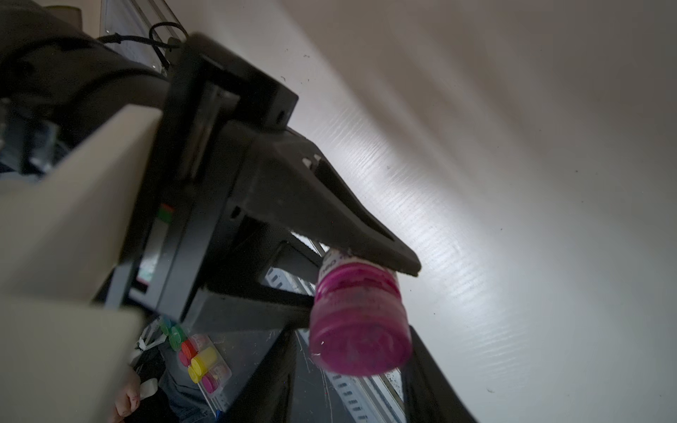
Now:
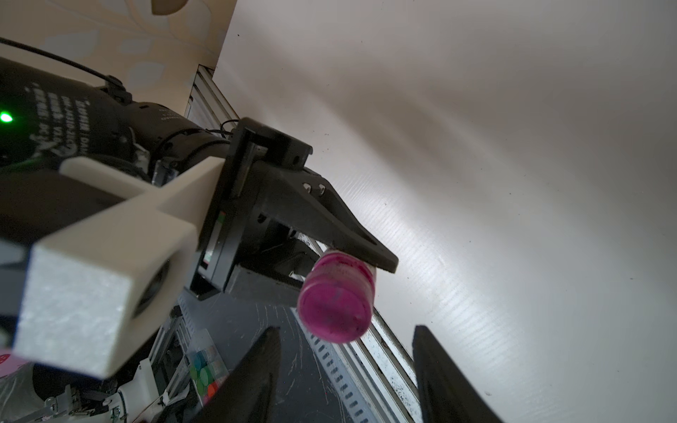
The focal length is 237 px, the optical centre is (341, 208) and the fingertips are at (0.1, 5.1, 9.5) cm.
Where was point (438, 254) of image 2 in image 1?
[454, 239]
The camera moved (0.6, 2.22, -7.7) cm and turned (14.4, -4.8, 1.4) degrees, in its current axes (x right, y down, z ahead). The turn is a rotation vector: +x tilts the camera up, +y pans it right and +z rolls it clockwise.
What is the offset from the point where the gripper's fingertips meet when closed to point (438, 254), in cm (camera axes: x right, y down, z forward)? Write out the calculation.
Same point in image 1: (454, 239)
Lens distortion: small
Corrected for the turn = (454, 239) rotated by (-14.4, 4.8, -1.4) degrees = (490, 303)
Shift in x = 490 - 438 = 52 px
Pixels from centre = 490 - 341 = 149 px
Depth = (focal length * move right - pixels from centre * move ahead) / shift = (237 * 0.6 - 149 * (-7.7)) / 52 = (142.2 - (-1147.3)) / 52 = 1289.5 / 52 = 24.8 cm
Right of the camera: about 10.1 cm
Down from the camera: about 4.5 cm
From the fingertips = (right, down, depth) - fingertips = (10.1, 4.5, 24.8) - (0.1, 5.1, 9.5) = (10.0, -0.6, 15.3) cm
Between the fingers? no
